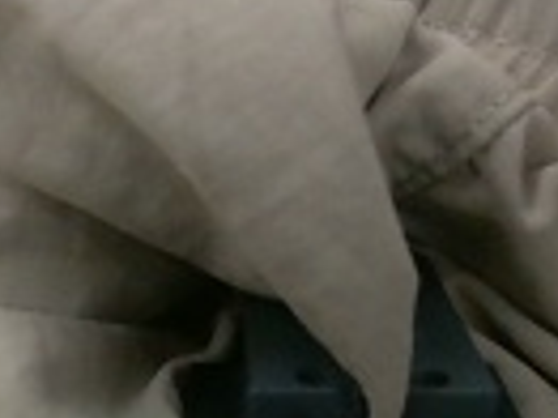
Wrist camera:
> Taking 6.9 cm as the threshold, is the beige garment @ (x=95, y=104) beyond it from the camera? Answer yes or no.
yes
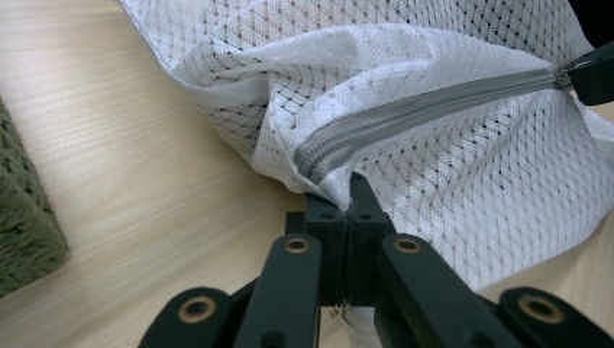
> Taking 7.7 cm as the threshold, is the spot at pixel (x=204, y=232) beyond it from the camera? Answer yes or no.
yes
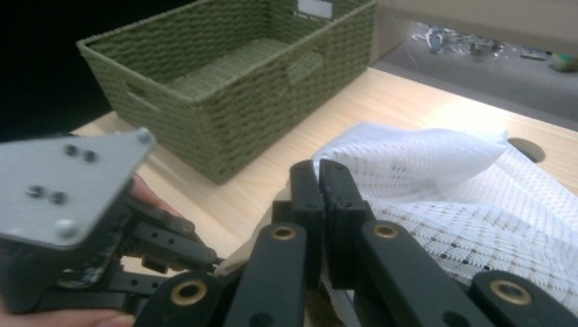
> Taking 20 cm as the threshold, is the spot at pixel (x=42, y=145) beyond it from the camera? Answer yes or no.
no
